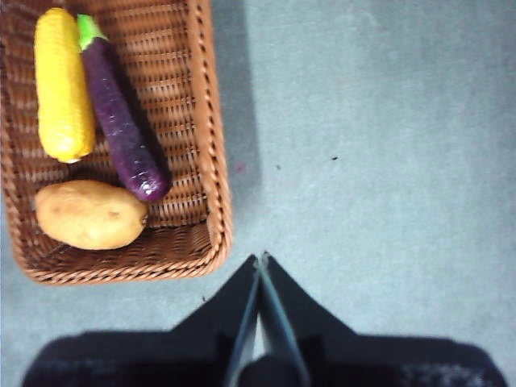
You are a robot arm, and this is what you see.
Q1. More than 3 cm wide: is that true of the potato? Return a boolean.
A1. True

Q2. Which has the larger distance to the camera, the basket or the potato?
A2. basket

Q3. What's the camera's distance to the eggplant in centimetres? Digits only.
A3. 30.1

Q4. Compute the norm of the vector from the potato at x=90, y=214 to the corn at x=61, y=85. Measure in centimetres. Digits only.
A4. 10.8

